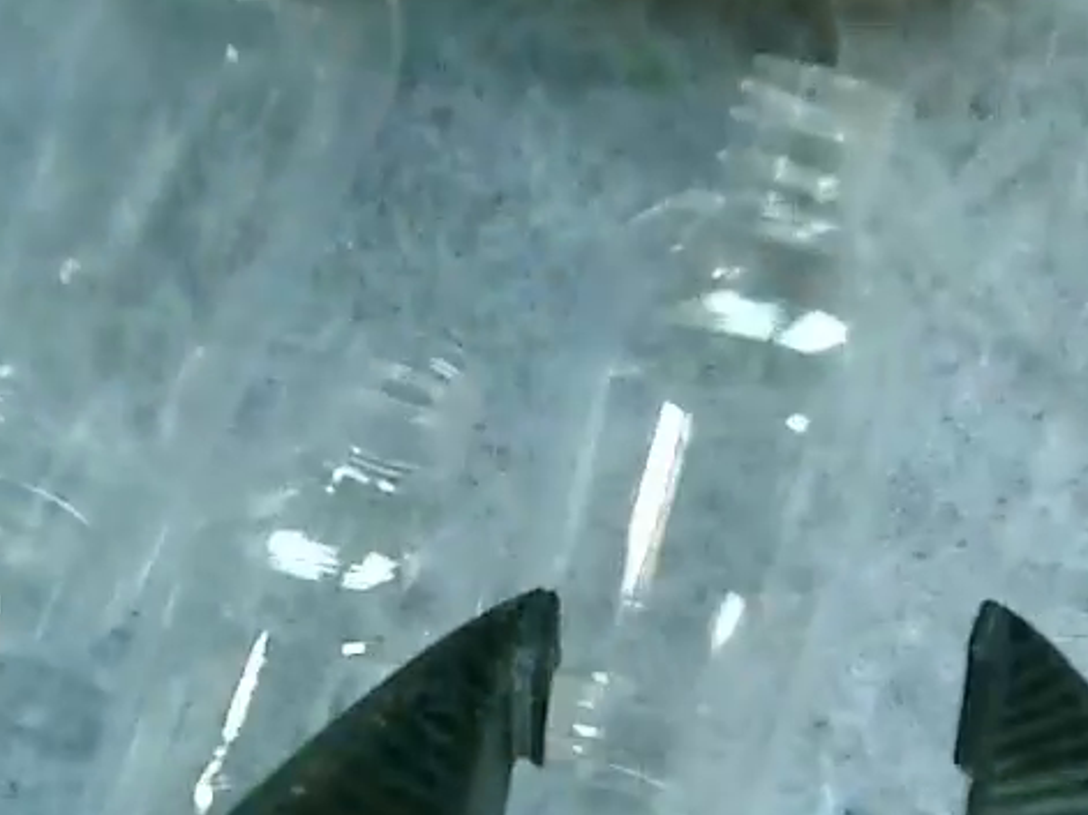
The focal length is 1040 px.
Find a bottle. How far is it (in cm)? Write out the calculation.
Location: (687, 576)
Endpoints: (579, 490), (798, 537)
Apparent span = sqrt((798 - 579)^2 + (537 - 490)^2) = 224 px
Actual span: about 3.3 cm
Distance = focal length * actual span / apparent span = 1040 * 3.3 / 224 = 15.3 cm
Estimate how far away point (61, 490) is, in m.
0.15
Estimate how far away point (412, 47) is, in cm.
13.4
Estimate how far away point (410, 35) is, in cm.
13.3
